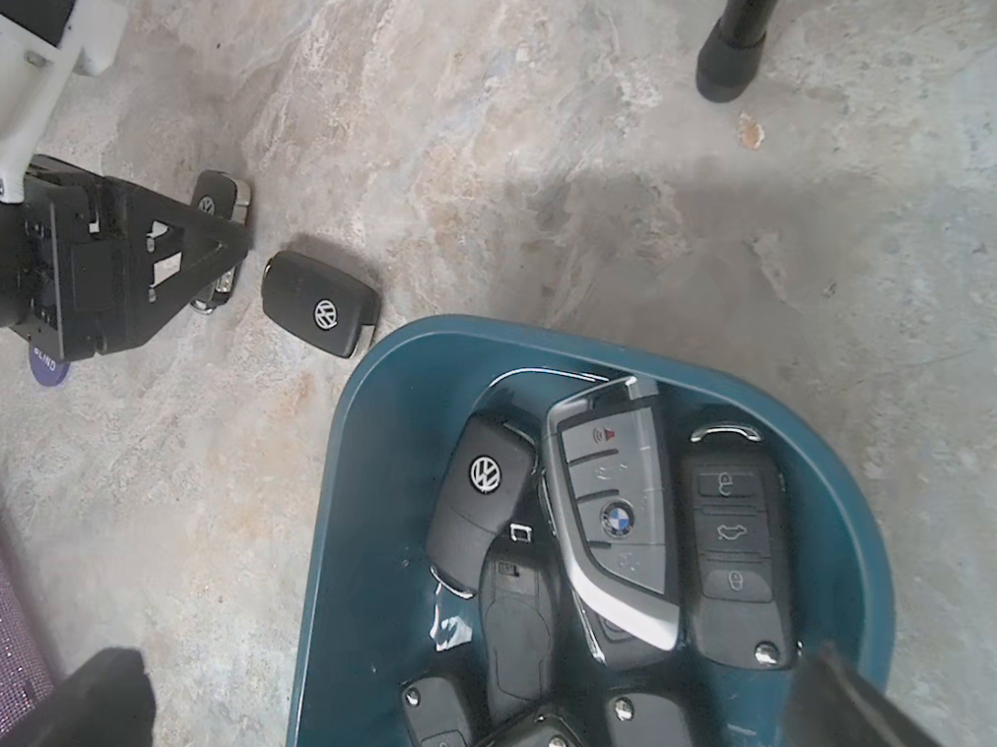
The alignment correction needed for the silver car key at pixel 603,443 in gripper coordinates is 4.6 centimetres right and 5.1 centimetres down.
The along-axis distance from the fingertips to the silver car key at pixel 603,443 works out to 11.5 centimetres.
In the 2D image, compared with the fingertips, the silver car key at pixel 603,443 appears higher.
